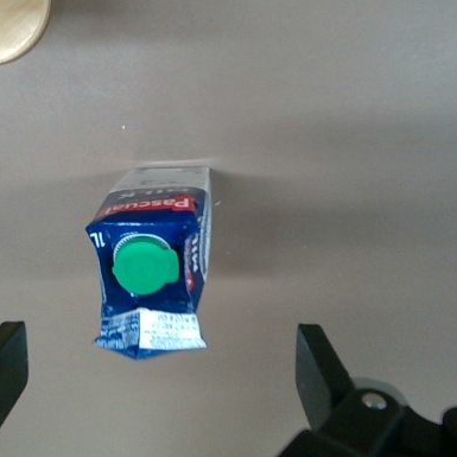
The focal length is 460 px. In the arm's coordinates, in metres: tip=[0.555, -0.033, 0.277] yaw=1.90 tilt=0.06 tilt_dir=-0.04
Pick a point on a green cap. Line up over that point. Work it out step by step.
Green cap: at (145, 264)
Where the gripper would land: (174, 267)
Error right in the image ≈ -0.016 m
Error up in the image ≈ 0.002 m
Image right, in the arm's axes = (cos(yaw), sin(yaw)) = (cos(1.90), sin(1.90)) = (-0.323, 0.946)
Image up, in the arm's axes = (-sin(yaw), cos(yaw)) = (-0.946, -0.323)
Move = error right × image right + error up × image up = -0.016 × (-0.323, 0.946) + 0.002 × (-0.946, -0.323) = (0.003, -0.016) m
Goal = tip + move = (0.555, -0.033) + (0.003, -0.016) = (0.558, -0.049) m
Length of the move = √(0.003² + (-0.016)²) = 0.016 m
Already lined up (within 0.02 m)? 0.016 < 0.02, so yes
